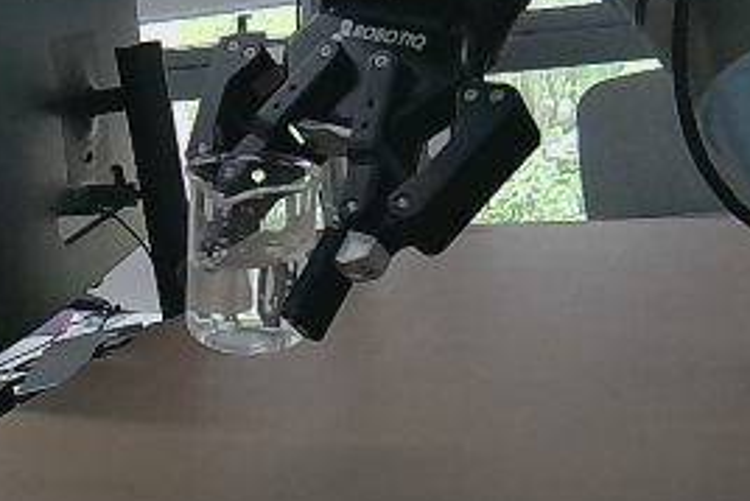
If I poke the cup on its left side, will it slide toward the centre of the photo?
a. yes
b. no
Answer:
a
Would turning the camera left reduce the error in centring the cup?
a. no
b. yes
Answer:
b
